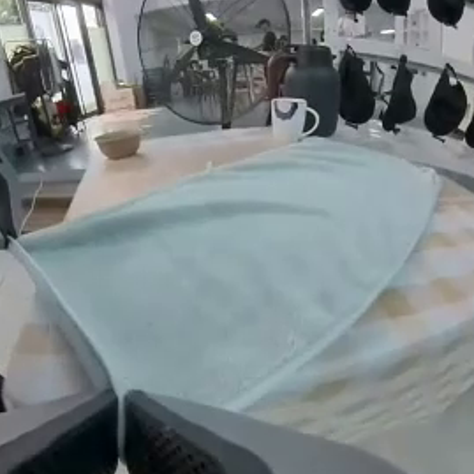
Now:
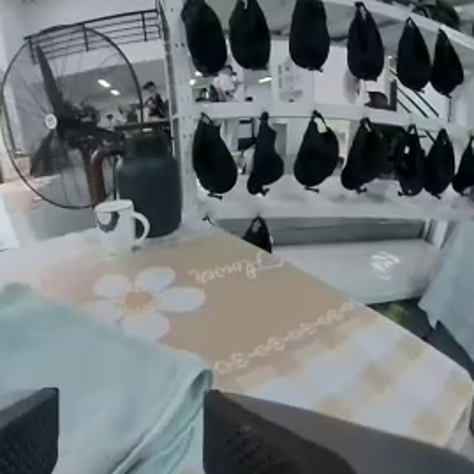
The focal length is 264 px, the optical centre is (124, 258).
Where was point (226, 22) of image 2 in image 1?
out of view
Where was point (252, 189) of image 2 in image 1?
[386, 125]
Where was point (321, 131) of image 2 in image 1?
[452, 83]
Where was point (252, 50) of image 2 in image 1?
out of view
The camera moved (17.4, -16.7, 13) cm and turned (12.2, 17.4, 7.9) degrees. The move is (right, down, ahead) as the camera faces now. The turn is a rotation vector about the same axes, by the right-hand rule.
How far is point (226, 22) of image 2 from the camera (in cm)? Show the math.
Same point in image 1: out of view, so can't triangulate
Depth ~ 67.0 cm
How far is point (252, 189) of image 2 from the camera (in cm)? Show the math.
Same point in image 1: (386, 125)
Lens distortion: too large to triangulate
Depth ~ 88.2 cm
